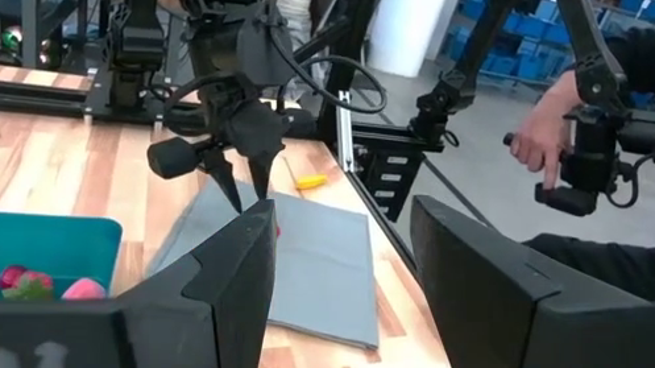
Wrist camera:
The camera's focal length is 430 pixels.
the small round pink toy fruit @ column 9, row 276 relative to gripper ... left 10 inches, down 7 inches, forward 8 inches
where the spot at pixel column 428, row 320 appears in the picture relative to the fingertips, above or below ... below
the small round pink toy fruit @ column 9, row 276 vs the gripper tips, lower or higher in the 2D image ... lower
